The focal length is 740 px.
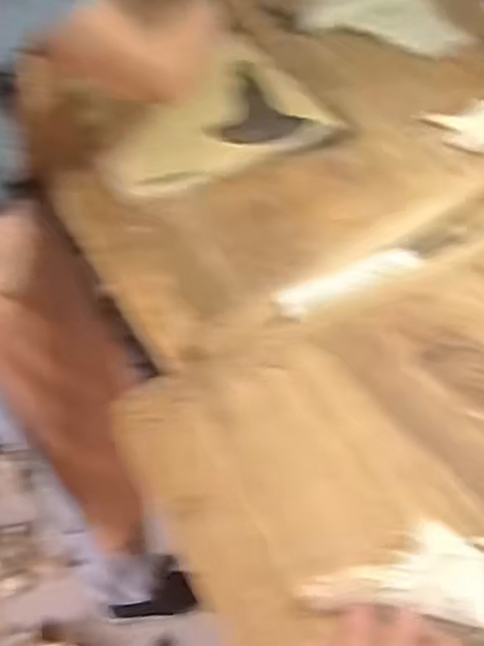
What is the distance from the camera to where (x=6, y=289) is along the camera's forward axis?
993 millimetres

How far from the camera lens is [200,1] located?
96.3 centimetres

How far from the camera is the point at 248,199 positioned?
0.899 meters

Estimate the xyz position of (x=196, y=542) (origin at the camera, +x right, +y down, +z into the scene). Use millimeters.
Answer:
(-35, 172, 568)

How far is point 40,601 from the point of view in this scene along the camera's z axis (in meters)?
1.601

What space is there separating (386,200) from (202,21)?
0.323m

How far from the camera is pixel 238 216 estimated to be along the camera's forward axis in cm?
87.8

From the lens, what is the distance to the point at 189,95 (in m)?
0.980

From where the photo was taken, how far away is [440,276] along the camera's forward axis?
71.1 centimetres

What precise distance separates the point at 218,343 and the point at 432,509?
0.278 m

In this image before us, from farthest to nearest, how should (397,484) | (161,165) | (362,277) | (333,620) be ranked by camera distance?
(161,165) → (362,277) → (397,484) → (333,620)

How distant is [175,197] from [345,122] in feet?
0.793

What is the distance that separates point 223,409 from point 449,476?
0.652ft

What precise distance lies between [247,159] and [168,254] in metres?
0.189

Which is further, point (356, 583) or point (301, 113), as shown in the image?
point (301, 113)

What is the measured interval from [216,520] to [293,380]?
15.3 cm

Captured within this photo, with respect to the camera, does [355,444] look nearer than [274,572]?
No

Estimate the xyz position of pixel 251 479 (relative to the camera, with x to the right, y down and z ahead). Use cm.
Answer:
(0.9, 12.6, 58.6)

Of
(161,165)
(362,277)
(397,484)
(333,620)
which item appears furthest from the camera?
(161,165)

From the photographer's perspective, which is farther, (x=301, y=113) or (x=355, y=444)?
(x=301, y=113)

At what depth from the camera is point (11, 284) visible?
99.4cm

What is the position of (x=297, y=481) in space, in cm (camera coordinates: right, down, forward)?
(4.5, 12.9, 58.5)

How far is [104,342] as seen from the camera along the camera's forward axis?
3.625 ft
